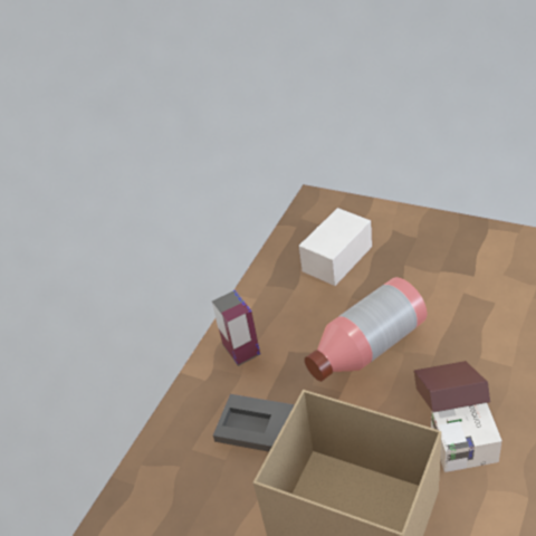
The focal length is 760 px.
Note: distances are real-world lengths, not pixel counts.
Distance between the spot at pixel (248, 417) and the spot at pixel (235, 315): 0.10 meters
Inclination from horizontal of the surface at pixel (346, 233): 1°
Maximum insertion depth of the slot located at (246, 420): 0.01 meters
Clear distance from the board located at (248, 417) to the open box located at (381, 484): 0.03 meters
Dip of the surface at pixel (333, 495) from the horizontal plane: 0°
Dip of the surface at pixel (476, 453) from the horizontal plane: 90°
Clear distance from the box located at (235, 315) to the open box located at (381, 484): 0.13 meters
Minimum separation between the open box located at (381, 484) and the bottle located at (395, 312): 0.07 meters
